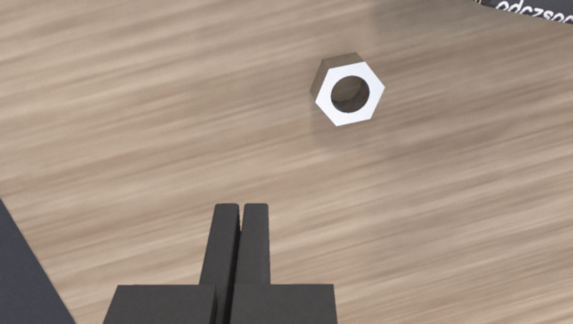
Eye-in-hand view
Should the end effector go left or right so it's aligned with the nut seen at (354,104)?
Confirmed: right.
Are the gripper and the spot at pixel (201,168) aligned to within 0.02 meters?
no
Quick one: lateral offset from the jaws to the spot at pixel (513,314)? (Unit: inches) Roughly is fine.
Maybe 6 inches right.
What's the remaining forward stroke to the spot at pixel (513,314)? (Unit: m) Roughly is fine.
Approx. 0.14 meters.
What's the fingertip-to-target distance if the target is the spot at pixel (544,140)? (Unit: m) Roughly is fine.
Distance is 0.20 meters.
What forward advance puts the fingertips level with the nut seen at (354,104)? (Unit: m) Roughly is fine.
About 0.12 meters along the axis.
